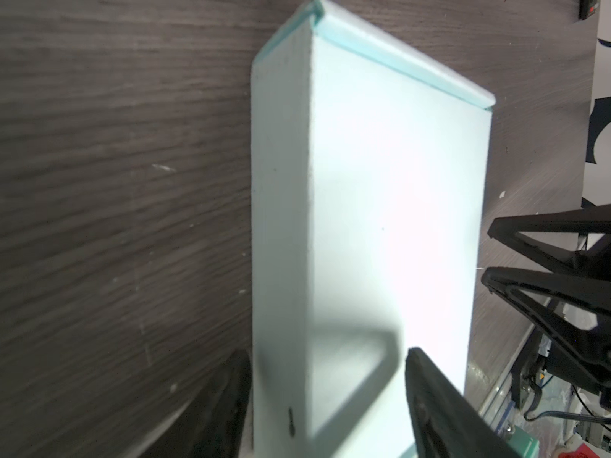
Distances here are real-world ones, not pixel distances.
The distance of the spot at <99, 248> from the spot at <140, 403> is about 1.9 inches.
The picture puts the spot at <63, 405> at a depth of 3.0 inches.
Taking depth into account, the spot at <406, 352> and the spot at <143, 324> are 3.5 inches apart.
